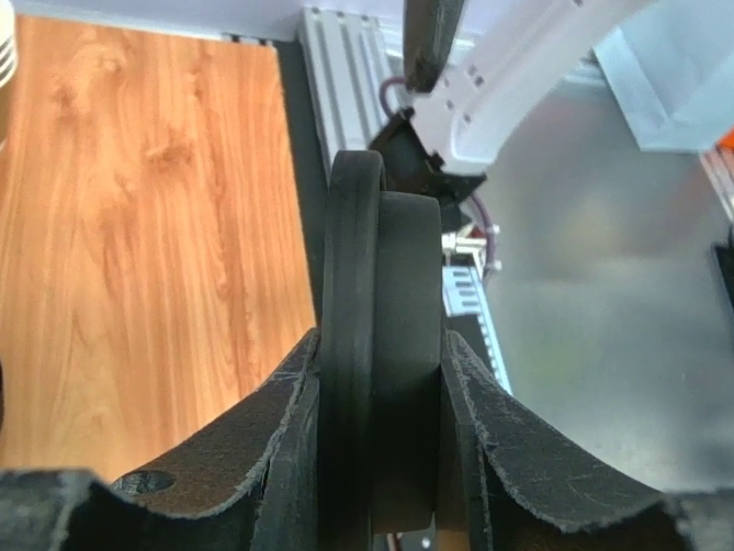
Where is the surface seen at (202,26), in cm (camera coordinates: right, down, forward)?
(-18.5, -28.0, 80.0)

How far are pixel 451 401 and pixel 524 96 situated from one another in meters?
0.42

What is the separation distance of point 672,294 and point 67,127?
623mm

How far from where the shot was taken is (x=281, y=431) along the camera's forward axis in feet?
0.30

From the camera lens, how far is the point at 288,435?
0.09 m

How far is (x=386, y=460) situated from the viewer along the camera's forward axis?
0.12 m

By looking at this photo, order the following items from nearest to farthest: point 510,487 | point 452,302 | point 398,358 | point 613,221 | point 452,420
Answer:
point 510,487 → point 452,420 → point 398,358 → point 452,302 → point 613,221

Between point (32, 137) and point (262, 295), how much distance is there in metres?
0.24

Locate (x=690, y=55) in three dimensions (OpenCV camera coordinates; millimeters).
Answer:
(368, -250, 791)

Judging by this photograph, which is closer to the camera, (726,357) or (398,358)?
(398,358)

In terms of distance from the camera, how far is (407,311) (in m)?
0.12

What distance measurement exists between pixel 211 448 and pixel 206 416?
1.532 ft

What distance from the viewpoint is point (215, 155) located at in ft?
2.16

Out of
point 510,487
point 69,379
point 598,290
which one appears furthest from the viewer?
point 598,290

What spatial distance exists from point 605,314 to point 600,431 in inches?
5.10

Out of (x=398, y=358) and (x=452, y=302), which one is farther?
(x=452, y=302)

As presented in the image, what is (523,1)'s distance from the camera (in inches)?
18.23

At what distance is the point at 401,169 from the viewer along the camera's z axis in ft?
1.76

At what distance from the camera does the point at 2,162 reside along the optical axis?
0.58 meters

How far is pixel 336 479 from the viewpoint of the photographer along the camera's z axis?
117 millimetres

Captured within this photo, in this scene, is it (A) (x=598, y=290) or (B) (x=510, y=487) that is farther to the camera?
(A) (x=598, y=290)

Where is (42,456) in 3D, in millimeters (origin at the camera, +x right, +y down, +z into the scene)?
(-218, 121, 484)

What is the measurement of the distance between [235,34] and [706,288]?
1.982ft
